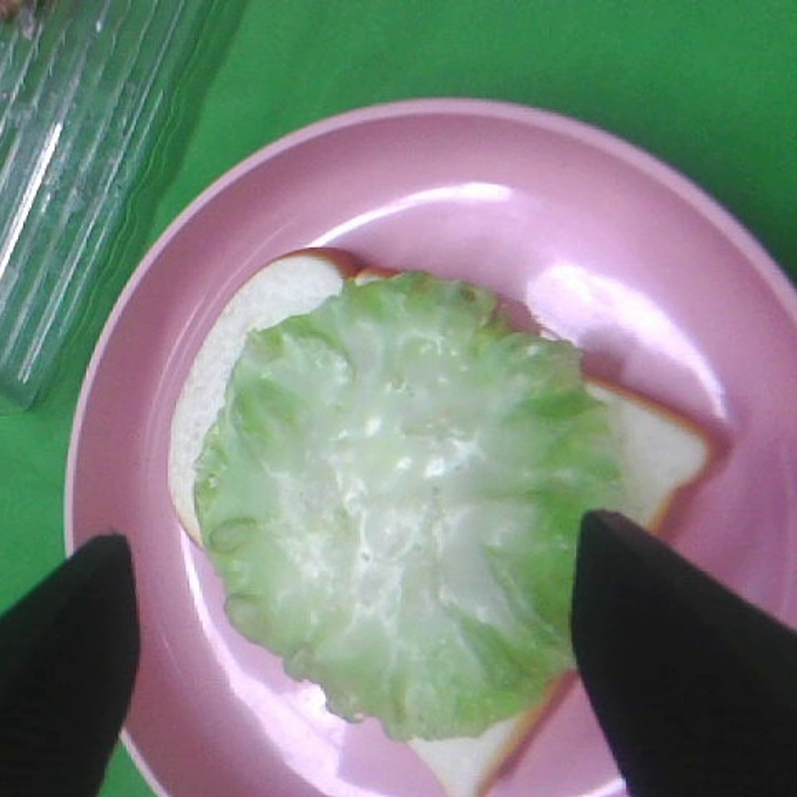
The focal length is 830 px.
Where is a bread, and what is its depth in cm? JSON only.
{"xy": [636, 445], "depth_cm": 19.5}
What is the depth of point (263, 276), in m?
0.248
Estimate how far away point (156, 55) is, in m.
0.289
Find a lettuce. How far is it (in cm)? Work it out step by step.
Position in the image: (412, 493)
Opposite edges: (340, 715), (466, 284)
Span in the image = √((466 - 340)² + (715 - 284)²) = 449 px
True span ≈ 11.9 cm
Distance = focal length · true span / span in the image = 830 · 11.9 / 449 = 22.0 cm
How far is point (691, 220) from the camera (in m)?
0.186
